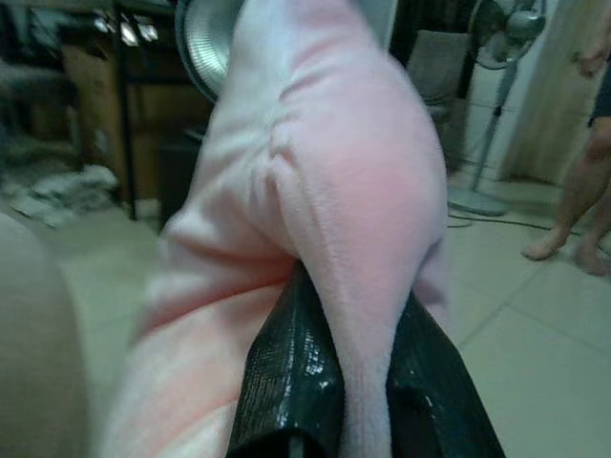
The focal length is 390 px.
The camera depth at the spot at pixel (374, 208) is 68 millimeters.
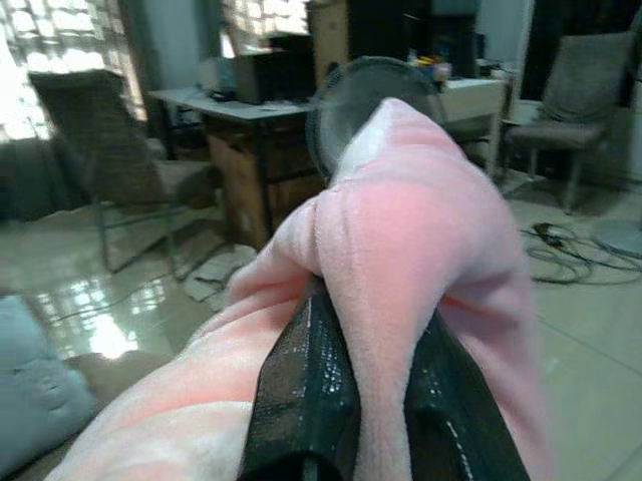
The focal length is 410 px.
The camera depth at the spot at pixel (414, 298) is 64 millimeters.
